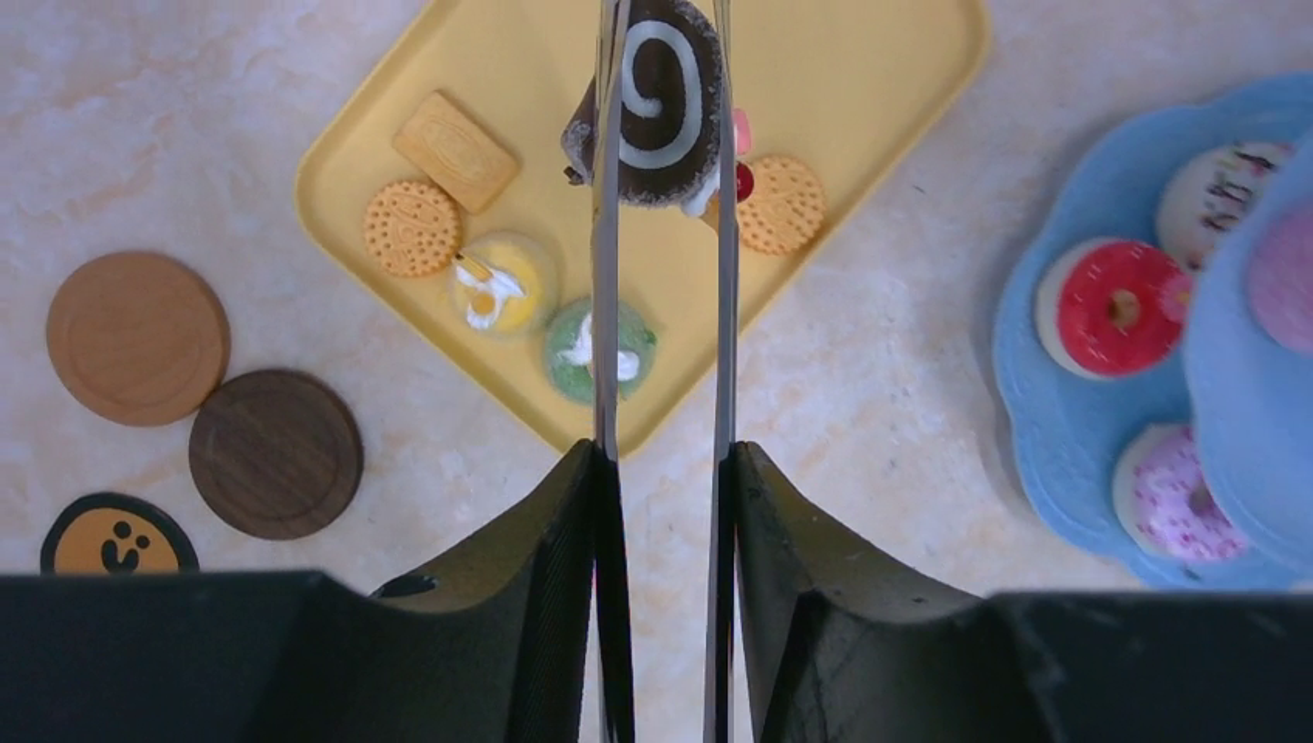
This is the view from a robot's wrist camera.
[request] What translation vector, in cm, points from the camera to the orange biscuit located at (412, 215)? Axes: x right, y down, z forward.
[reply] (-12.6, -7.7, 32.8)
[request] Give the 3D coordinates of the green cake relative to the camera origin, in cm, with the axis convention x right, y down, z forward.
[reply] (-4.7, -1.0, 31.4)
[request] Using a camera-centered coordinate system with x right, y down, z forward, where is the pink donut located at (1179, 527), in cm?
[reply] (24.6, 7.5, 31.8)
